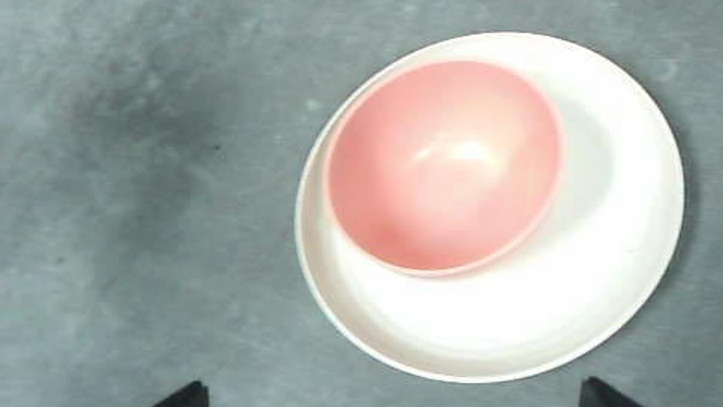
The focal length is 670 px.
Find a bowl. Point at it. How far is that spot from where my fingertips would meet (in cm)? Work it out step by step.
Where the fingertips would meet: pixel (399, 402), depth: about 12.3 cm
Bowl: pixel (442, 165), depth: about 40.0 cm
Ahead = object depth - fingertip depth = 40.0 - 12.3 = 27.7 cm
Right of the fingertips: about 2.8 cm
Down from the fingertips: about -7.4 cm
Straight-line distance = sqrt(ahead^2 + right^2 + down^2) = sqrt(27.7^2 + 2.8^2 + (-7.4)^2) = 28.8 cm
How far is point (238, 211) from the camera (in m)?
0.42
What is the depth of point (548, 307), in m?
0.34
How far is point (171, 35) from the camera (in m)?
0.49
